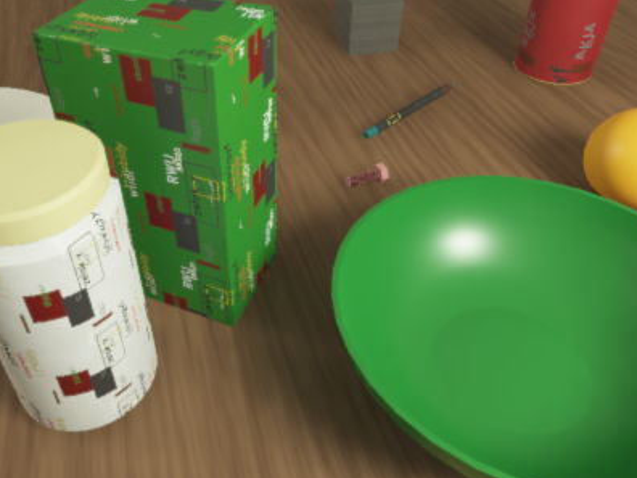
1. Could you estimate how far the block located at (x=367, y=15) is from the camera?
571 mm
2. is the jar located at (x=49, y=267) further away than 400 mm from cam
Write 1 for yes and 0 for no.
0
3. Give me the depth of the can located at (x=575, y=0).
504 mm
4. What's the range from the camera to the point at (x=531, y=263)?
369 mm
5. Which of these two is further from the camera: the point at (x=589, y=163), the point at (x=36, y=293)?
The point at (x=589, y=163)
6. What's the camera depth reading for the point at (x=32, y=24)?
638 mm
